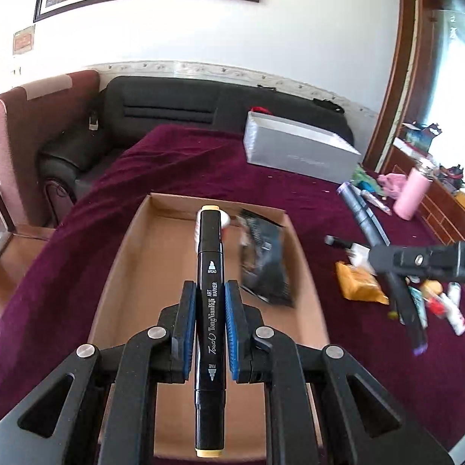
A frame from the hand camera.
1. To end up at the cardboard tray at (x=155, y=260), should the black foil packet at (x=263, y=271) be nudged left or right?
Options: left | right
left
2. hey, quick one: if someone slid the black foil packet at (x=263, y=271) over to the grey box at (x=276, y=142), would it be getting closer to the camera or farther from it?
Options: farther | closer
farther
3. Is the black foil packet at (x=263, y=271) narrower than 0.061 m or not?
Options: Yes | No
Yes
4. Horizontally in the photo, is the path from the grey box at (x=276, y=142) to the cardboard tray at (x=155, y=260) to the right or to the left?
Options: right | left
left
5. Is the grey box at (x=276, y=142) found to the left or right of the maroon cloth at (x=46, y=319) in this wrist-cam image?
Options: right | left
right
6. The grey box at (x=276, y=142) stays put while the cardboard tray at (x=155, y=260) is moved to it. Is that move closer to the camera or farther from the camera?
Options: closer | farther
farther
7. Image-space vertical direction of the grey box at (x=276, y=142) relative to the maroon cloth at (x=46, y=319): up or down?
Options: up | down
up
